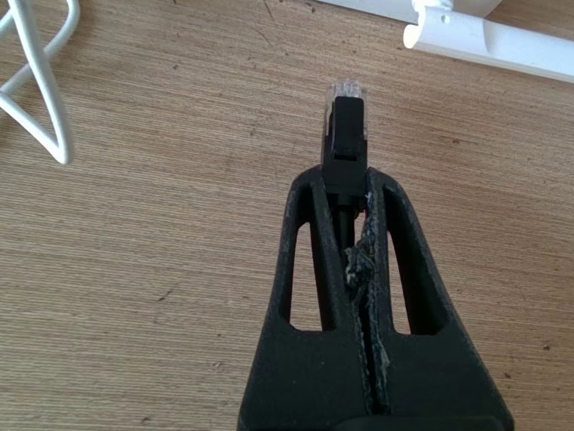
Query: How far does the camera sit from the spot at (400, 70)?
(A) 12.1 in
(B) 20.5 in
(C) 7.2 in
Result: C
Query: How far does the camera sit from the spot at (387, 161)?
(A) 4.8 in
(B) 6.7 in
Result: B
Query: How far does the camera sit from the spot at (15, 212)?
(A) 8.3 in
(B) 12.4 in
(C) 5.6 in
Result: C
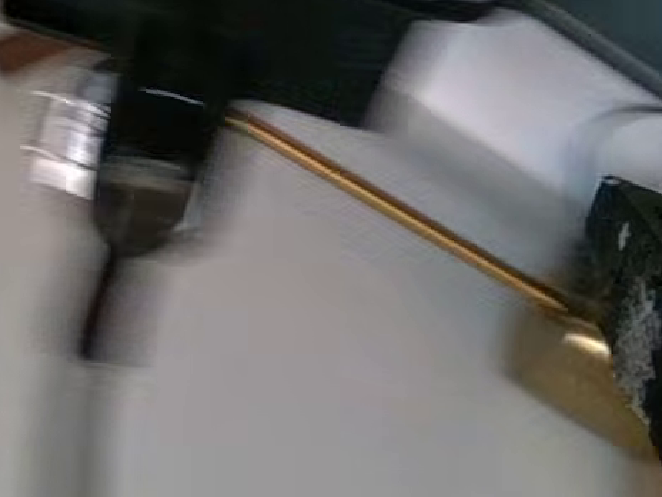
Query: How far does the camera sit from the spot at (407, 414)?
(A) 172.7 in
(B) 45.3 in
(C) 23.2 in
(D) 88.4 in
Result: C
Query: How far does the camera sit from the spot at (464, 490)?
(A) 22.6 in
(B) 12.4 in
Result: A
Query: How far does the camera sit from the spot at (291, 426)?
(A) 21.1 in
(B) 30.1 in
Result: A
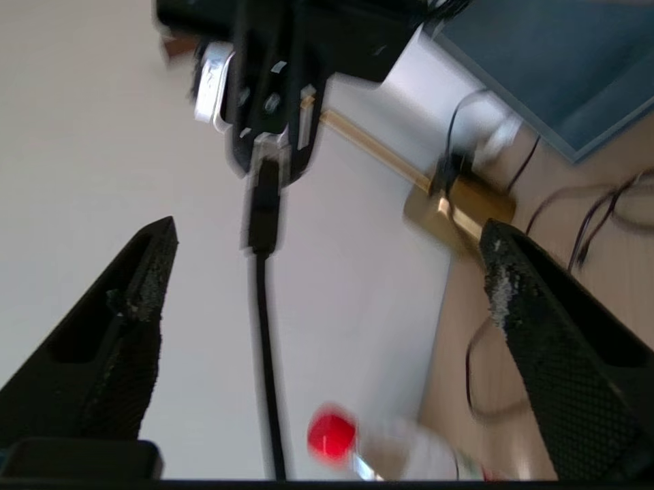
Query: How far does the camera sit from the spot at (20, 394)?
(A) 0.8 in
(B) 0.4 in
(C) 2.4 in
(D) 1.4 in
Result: C
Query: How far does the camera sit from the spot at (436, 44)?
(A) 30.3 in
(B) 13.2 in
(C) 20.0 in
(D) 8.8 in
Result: C
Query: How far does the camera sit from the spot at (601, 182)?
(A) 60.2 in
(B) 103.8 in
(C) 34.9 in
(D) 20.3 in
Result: D
